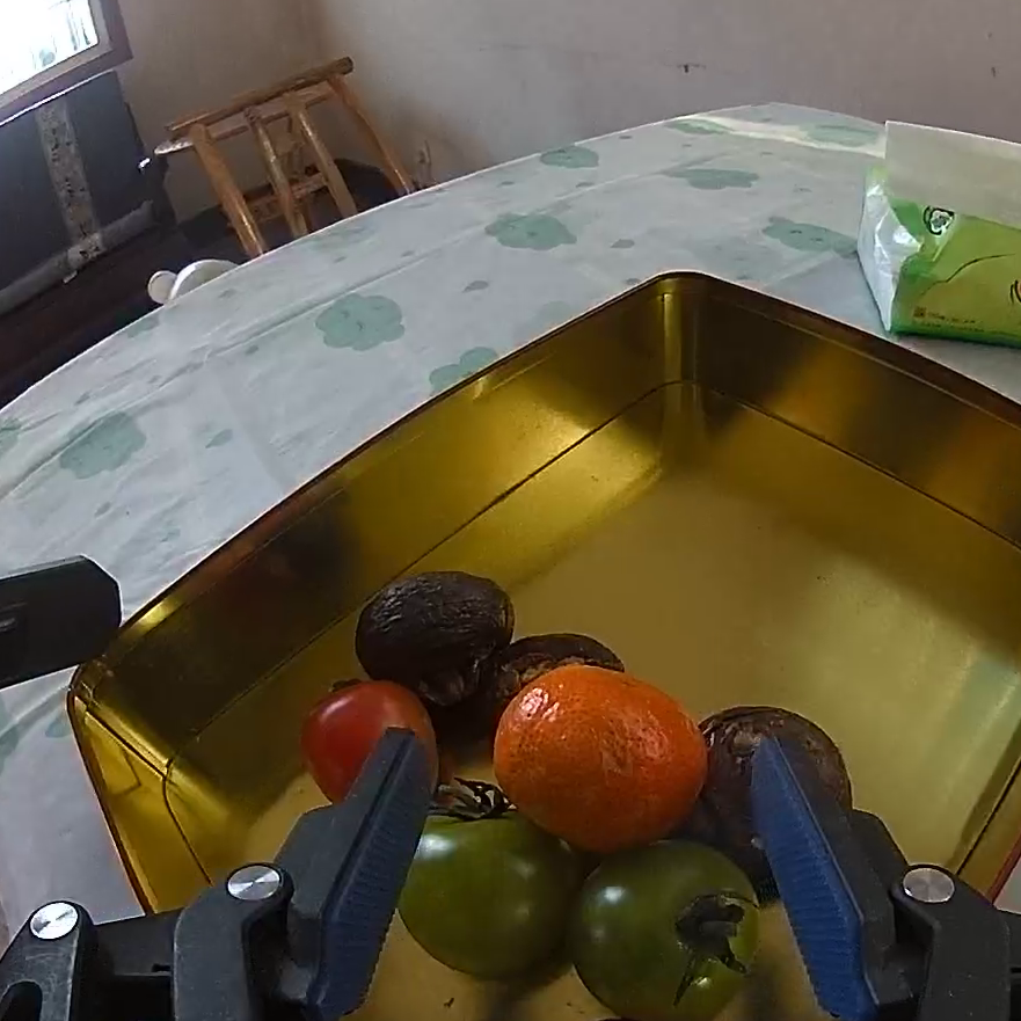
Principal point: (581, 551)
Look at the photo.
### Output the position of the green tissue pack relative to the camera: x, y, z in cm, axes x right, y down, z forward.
17.3, -13.6, 24.7

